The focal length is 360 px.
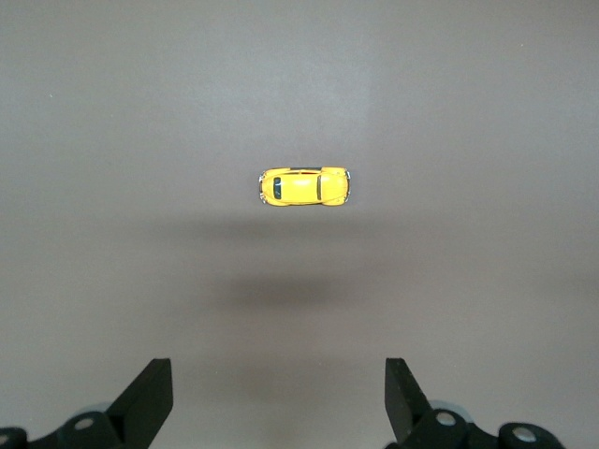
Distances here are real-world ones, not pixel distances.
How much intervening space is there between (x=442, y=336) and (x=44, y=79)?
0.599 m

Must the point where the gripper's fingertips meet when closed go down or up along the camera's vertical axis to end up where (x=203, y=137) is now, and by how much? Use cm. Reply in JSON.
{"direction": "up", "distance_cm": 17.4}

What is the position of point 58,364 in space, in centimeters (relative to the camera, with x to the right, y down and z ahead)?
(-33.2, 18.5, 48.8)

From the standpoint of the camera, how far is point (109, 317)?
479mm

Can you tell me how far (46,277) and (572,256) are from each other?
27.54 inches

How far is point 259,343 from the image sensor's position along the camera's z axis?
494mm

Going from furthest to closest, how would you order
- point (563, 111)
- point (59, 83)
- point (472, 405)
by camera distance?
1. point (472, 405)
2. point (563, 111)
3. point (59, 83)

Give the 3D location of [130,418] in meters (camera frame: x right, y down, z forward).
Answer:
(-0.055, 0.061, 0.116)

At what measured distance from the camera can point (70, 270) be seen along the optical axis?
465mm

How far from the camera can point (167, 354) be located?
19.30 inches

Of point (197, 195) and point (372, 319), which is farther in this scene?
point (372, 319)

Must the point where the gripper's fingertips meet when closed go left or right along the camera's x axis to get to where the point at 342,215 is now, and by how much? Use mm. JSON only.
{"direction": "right", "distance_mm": 61}

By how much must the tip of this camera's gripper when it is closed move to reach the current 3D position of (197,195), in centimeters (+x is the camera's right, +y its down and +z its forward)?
(-12.0, -10.3, 29.0)

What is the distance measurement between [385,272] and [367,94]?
0.749 feet

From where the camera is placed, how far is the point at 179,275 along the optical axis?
472mm

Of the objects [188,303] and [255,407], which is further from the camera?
[255,407]

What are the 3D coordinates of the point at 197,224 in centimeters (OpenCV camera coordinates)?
(-13.4, -0.5, 46.1)

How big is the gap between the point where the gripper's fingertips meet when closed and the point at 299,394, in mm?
387

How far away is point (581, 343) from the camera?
0.513 m

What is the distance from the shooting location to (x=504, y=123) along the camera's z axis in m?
0.452

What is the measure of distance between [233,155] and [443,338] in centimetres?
37.5

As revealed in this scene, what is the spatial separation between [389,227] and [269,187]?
6.53 inches

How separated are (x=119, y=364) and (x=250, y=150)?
34.0 centimetres

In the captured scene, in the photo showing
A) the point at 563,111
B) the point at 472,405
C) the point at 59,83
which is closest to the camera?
the point at 59,83

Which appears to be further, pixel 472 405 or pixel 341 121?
pixel 472 405

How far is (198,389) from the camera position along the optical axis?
0.503m

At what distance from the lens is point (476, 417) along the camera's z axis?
526mm
